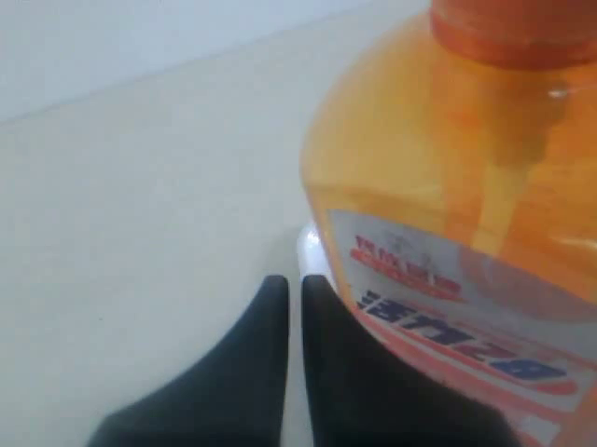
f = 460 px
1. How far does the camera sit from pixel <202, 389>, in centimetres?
6.4 centimetres
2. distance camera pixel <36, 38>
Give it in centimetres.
46.8 centimetres
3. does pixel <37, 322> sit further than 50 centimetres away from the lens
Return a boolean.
false
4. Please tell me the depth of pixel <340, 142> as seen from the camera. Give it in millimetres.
383 millimetres
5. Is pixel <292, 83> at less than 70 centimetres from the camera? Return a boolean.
true
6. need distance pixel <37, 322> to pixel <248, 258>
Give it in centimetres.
15.8 centimetres
